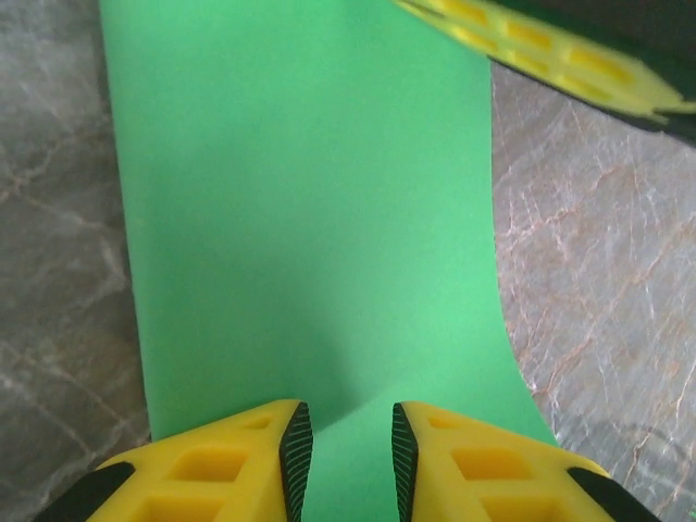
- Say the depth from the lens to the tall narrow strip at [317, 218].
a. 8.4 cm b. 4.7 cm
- a.
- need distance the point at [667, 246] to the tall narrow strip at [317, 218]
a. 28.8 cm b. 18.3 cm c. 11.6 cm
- b.
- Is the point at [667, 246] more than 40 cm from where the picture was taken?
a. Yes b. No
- b.
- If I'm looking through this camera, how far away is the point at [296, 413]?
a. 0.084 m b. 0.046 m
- a.
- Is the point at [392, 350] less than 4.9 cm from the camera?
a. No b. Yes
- a.
